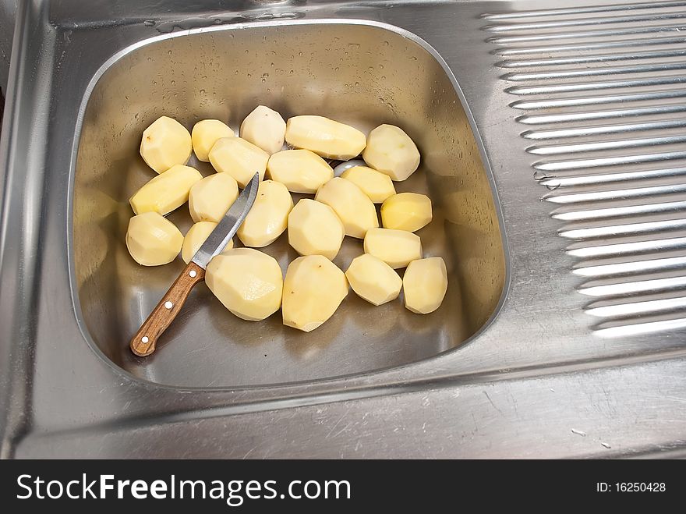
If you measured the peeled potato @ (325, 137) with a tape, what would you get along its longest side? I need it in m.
0.078 m

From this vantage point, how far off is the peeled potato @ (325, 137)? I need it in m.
0.926 m

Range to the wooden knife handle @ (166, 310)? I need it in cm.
82.1 cm

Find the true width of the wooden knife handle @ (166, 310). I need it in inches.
0.7 in

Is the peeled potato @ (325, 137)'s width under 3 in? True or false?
true

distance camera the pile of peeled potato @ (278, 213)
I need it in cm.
88.3 cm

